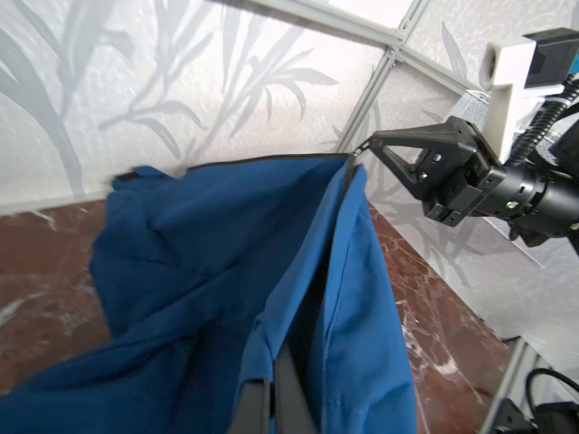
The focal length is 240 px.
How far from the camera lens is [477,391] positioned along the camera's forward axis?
1.738ft

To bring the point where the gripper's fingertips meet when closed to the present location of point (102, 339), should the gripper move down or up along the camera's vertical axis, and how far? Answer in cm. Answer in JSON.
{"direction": "down", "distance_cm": 11.8}

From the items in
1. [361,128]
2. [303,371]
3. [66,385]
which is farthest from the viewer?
[361,128]

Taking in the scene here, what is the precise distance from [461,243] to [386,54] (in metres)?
0.564

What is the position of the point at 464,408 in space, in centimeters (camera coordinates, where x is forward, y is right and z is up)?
(49.4, 33.4, -34.4)

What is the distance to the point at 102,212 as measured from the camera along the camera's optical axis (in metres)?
0.460

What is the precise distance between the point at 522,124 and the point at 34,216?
2.271 ft

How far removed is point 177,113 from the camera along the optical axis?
19.75 inches

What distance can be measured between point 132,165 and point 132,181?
0.206ft

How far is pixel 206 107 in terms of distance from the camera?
53.2 cm

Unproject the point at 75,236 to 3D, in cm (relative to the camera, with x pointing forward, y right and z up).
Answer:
(41.4, -38.8, -3.3)

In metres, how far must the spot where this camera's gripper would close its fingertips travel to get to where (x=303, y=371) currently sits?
0.014

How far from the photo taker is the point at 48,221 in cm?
41.2

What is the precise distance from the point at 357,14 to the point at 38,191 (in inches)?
30.64

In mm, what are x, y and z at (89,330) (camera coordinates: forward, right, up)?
(341, -297, -157)

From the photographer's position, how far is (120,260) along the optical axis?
37.1cm

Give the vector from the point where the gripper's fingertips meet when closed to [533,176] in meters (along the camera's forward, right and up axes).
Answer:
(0.147, 0.232, 0.086)

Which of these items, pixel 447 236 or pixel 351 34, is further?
pixel 447 236

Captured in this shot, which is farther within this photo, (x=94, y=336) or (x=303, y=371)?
(x=94, y=336)

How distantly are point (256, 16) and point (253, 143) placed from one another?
28.4 centimetres

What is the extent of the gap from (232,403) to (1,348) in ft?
1.018

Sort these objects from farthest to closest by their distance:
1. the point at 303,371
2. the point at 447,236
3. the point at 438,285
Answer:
the point at 447,236
the point at 438,285
the point at 303,371

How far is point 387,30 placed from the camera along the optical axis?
0.652m

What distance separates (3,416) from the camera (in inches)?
8.89

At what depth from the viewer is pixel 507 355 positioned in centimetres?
62.5

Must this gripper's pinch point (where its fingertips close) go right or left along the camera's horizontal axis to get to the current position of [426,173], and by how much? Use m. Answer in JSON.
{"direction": "right", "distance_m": 0.146}

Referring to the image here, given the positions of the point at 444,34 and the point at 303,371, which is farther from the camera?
the point at 444,34
